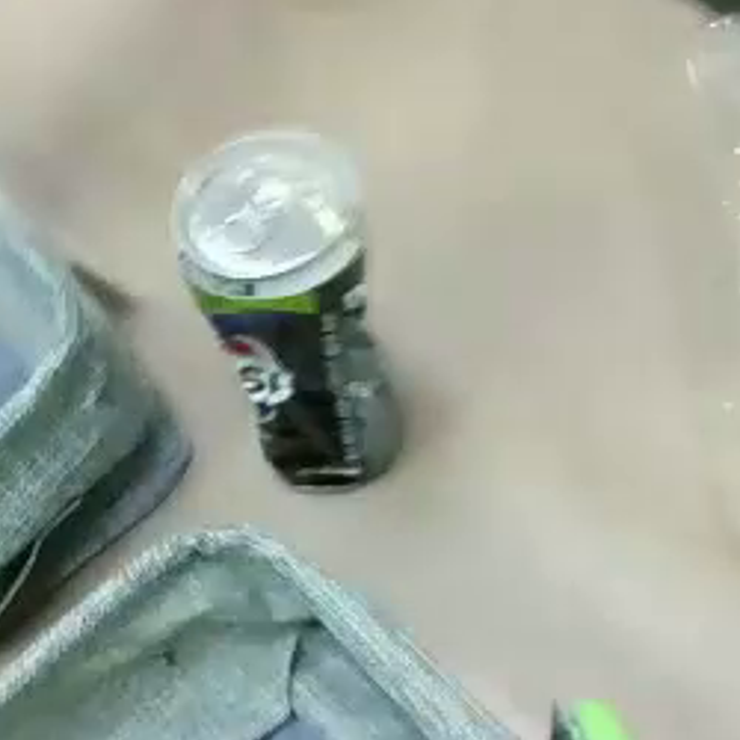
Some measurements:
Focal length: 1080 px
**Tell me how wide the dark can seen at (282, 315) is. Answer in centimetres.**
4.7 centimetres

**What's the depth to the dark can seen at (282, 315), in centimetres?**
30.5 centimetres

